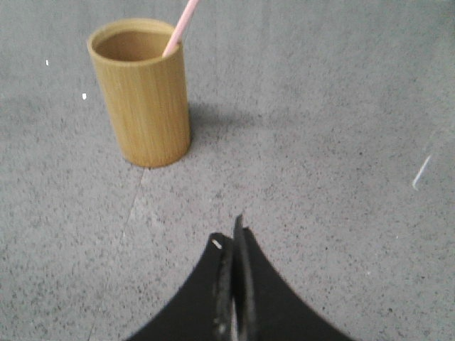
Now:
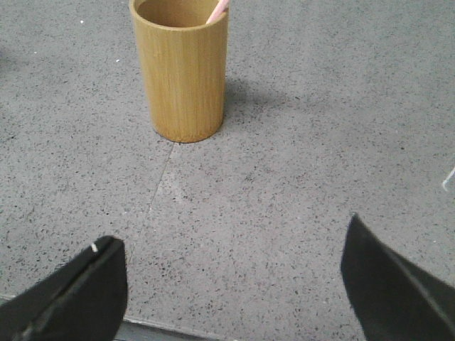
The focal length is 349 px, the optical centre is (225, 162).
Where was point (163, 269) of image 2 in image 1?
[140, 292]
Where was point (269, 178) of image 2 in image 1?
[238, 193]
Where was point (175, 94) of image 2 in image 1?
[139, 121]
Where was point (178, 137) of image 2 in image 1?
[148, 163]
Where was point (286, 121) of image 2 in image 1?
[251, 138]
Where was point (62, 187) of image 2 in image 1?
[35, 222]
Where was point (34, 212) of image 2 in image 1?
[7, 250]
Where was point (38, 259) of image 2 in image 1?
[14, 295]
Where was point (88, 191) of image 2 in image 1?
[61, 224]
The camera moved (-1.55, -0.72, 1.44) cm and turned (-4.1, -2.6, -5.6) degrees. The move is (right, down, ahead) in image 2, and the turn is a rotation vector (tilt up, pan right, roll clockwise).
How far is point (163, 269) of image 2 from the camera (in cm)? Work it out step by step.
In image 1: (140, 292)
Lens distortion: small
Corrected for the turn = (140, 292) rotated by (4.1, 2.6, 5.6) degrees = (148, 255)
Disparity in x = 148 - 163 = -15 px
Pixels from centre = 148 - 225 = -77 px
Depth = (focal length * move right - pixels from centre * move ahead) / disparity = (349 * (-1.55) - (-77) * 1.44) / (-15) = (-540.95 - (-110.88)) / (-15) = -430.07 / (-15) = 28.7 cm
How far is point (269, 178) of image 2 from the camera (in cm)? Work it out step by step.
In image 1: (238, 193)
Lens distortion: small
Corrected for the turn = (238, 193) rotated by (4.1, 2.6, 5.6) degrees = (252, 170)
Disparity in x = 252 - 269 = -17 px
Pixels from centre = 252 - 225 = 27 px
Depth = (focal length * move right - pixels from centre * move ahead) / disparity = (349 * (-1.55) - 27 * 1.44) / (-17) = (-540.95 - 38.88) / (-17) = -579.83 / (-17) = 34.1 cm
